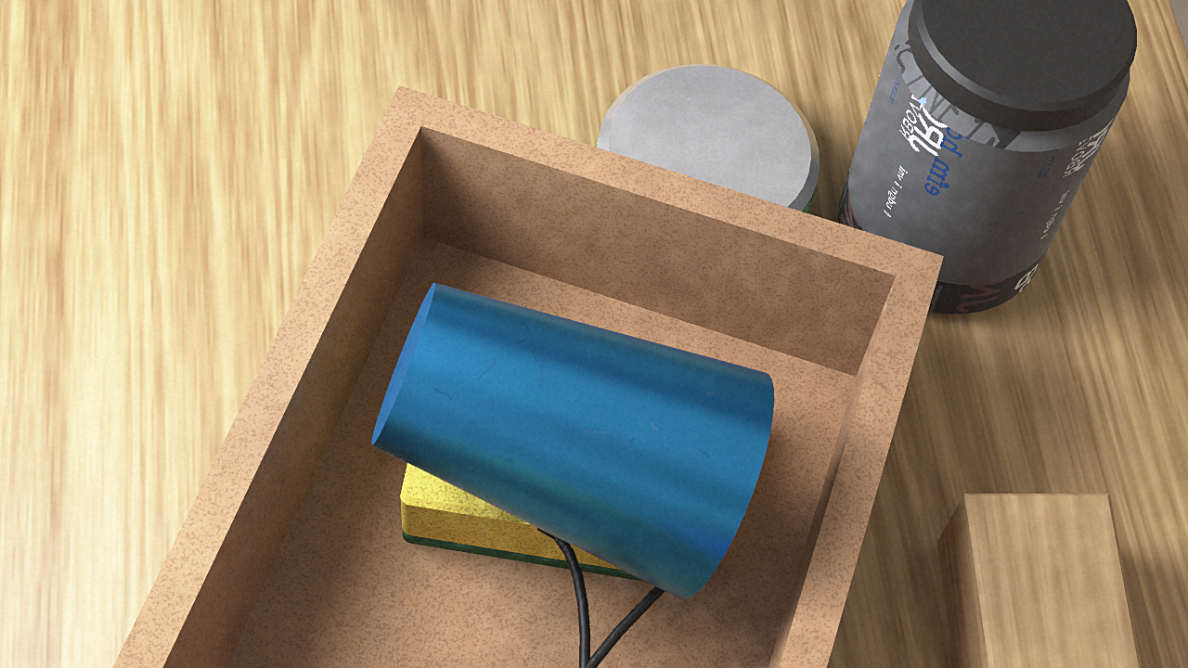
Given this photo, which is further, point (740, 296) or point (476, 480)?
point (740, 296)

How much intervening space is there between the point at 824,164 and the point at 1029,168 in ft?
0.439

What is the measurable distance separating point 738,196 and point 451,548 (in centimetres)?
15.8

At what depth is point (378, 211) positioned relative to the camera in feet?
2.101

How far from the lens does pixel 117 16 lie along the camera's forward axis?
76.8 centimetres

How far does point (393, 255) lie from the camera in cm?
68.1

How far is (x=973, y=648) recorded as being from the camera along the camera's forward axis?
627mm

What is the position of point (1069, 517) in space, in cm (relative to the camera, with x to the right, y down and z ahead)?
(16.1, 6.2, 63.6)

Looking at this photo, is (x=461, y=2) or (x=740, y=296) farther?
(x=461, y=2)

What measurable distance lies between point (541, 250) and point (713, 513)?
0.571ft

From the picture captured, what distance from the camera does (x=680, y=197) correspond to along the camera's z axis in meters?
0.652

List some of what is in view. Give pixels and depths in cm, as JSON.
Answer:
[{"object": "cup", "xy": [582, 431], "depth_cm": 55.7}]

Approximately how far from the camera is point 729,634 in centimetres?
65.0

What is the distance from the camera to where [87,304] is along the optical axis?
2.298ft

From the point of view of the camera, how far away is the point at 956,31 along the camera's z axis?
2.042 feet

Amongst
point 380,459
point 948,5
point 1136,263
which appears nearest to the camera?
point 948,5

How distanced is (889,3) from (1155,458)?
0.228 m

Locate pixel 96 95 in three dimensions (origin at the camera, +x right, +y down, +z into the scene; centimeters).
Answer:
(-19.7, -9.5, 74.8)
